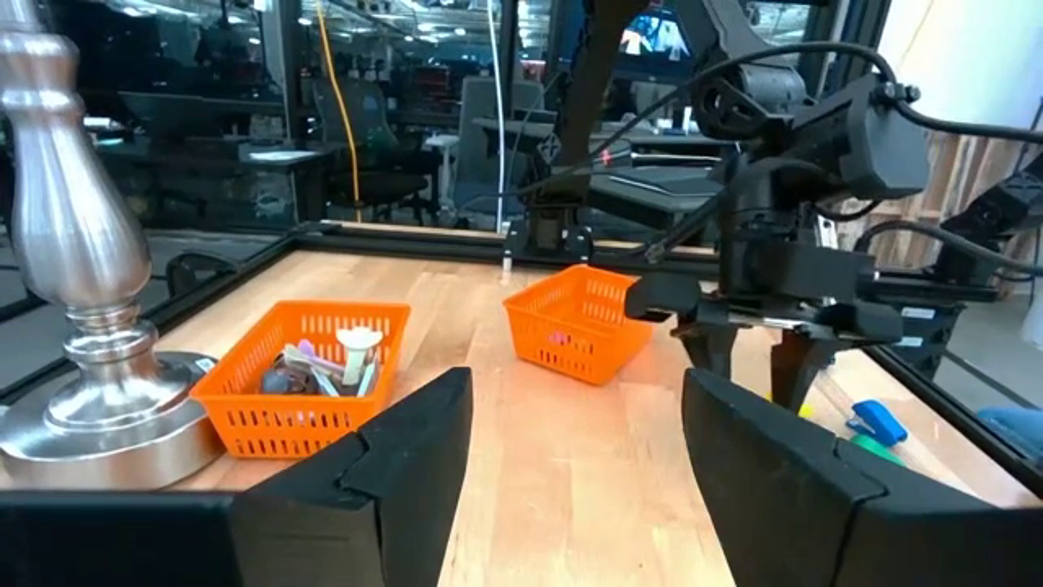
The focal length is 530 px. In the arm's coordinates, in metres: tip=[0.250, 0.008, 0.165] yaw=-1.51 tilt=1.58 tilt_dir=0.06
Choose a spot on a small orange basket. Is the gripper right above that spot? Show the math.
Small orange basket: pixel (272, 426)
Going straight down, the gripper lands: below the picture
Error right in the picture ≈ -0.160 m
Error up in the picture ≈ 0.189 m
Picture right, in the arm's axes = (cos(yaw), sin(yaw)) = (cos(-1.51), sin(-1.51)) = (0.061, -0.998)
Picture up, in the arm's axes = (-sin(yaw), cos(yaw)) = (0.998, 0.061)
Move = error right · picture right + error up · picture up = -0.160 · (0.061, -0.998) + 0.189 · (0.998, 0.061) = (0.179, 0.171) m
New position = tip + move = (0.250, 0.008) + (0.179, 0.171) = (0.429, 0.179) m
Distance to move = √(0.179² + 0.171²) = 0.248 m
Lined up (within 0.02 m)? 0.248 ≥ 0.02, so no
